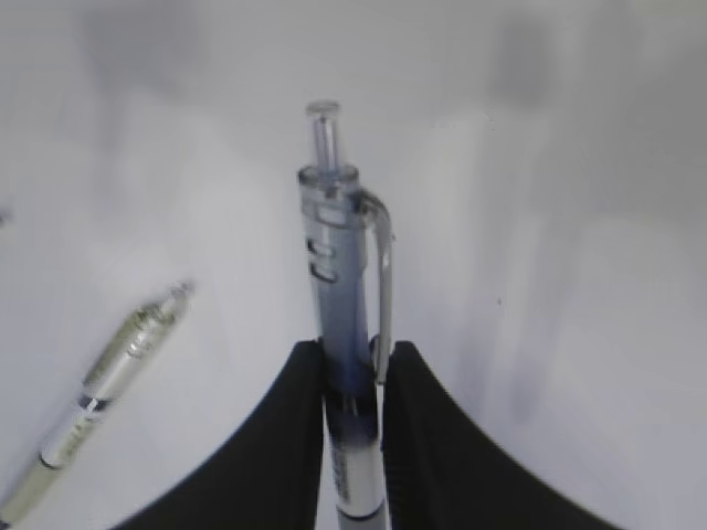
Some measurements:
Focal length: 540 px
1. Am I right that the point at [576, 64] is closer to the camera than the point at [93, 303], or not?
Yes
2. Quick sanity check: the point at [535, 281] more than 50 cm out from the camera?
No
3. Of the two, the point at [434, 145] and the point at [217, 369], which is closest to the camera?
The point at [434, 145]
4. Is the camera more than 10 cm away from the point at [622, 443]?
Yes
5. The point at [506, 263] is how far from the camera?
Roughly 20.1 cm
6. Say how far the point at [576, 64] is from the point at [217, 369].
Roughly 17.6 cm
